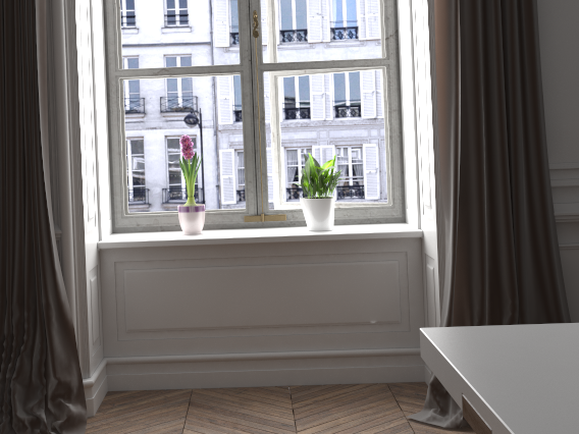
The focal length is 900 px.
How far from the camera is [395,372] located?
4232mm

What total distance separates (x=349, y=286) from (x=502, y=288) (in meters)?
0.75

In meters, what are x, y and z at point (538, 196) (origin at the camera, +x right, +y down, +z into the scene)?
(1.00, -0.09, 3.72)

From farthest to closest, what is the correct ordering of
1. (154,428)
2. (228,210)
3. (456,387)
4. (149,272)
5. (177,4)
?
(177,4) > (228,210) > (149,272) > (154,428) > (456,387)

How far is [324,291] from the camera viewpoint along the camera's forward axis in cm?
420

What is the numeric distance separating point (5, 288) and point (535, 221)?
7.16ft

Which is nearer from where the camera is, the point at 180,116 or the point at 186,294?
the point at 186,294

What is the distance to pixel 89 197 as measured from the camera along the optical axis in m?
3.90

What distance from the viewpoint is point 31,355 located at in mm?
3686

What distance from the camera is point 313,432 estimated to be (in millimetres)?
3573

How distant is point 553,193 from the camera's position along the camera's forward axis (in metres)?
3.86

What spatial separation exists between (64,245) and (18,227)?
20 centimetres

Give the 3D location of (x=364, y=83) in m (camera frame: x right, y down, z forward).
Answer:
(0.60, -1.08, 7.27)

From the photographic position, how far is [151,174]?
23.8 ft

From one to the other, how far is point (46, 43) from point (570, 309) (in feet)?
7.97

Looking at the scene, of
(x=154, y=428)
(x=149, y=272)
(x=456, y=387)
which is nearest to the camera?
(x=456, y=387)

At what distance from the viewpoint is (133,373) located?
4187mm

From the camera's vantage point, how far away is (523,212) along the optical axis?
12.2 ft

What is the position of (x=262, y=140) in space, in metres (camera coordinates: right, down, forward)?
(-0.13, -0.38, 4.43)

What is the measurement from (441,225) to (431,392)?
2.21ft

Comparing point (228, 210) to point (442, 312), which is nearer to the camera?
point (442, 312)

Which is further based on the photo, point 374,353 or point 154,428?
point 374,353

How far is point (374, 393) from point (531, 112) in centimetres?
139
